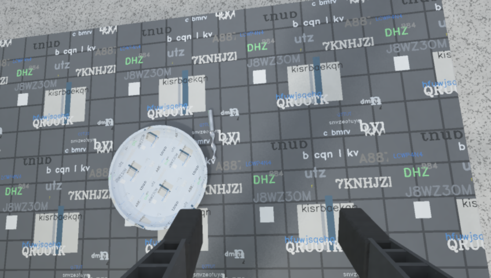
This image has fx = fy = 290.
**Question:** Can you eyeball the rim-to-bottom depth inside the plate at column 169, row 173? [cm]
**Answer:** 1.3 centimeters

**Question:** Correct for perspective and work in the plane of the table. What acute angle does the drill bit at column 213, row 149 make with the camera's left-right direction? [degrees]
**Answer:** 83°

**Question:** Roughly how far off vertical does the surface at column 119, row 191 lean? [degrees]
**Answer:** 52°

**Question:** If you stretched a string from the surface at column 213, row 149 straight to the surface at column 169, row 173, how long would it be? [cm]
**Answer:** 7.5 centimeters

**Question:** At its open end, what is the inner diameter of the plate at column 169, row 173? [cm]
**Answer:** 14.2 centimeters

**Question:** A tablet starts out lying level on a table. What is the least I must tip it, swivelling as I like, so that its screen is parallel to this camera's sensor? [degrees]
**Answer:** 13°

